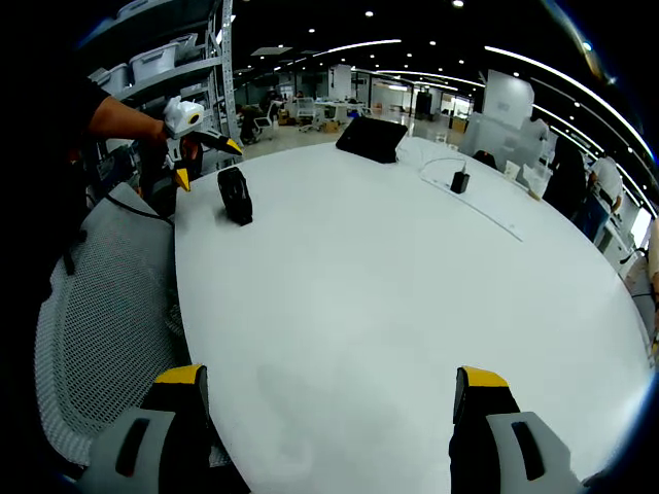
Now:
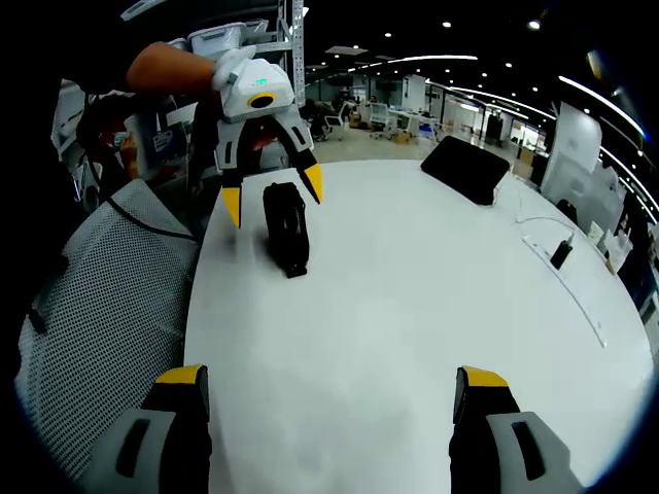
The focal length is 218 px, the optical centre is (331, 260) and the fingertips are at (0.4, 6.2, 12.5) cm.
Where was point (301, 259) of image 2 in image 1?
[247, 214]
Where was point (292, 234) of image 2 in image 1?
[240, 198]
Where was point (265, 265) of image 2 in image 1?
[223, 223]
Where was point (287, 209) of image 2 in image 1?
[236, 182]
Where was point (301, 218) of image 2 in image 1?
[244, 187]
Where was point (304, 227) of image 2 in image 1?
[247, 194]
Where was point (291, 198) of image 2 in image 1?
[237, 175]
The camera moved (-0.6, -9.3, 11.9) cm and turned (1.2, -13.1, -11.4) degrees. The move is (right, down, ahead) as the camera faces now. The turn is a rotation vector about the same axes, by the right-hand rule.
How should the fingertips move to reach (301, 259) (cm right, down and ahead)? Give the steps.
In image 1: (247, 214)
Lens distortion: too large to triangulate
Estimated depth ≈ 25.7 cm
Right of the camera = (x − centre x) × depth ÷ focal length = (301 − 331) × 25.7 ÷ 218 = -3.5 cm
Down from the camera = (y − centre y) × depth ÷ focal length = (259 − 260) × 25.7 ÷ 218 = -0.1 cm
Offset = (right, down, depth) − fingertips = (-3.5, -0.1, 25.7) − (0.4, 6.2, 12.5) = (-3.9, -6.3, 13.2) cm
Between the fingers? no
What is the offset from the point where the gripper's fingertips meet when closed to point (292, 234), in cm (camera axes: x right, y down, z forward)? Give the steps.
In image 1: (240, 198)
Lens distortion: too large to triangulate
Estimated depth ≈ 24.3 cm
Right of the camera = (x − centre x) × depth ÷ focal length = (292 − 331) × 24.3 ÷ 218 = -4.3 cm
Down from the camera = (y − centre y) × depth ÷ focal length = (234 − 260) × 24.3 ÷ 218 = -2.9 cm
Offset = (right, down, depth) − fingertips = (-4.3, -2.9, 24.3) − (0.4, 6.2, 12.5) = (-4.7, -9.1, 11.8) cm
Between the fingers? no
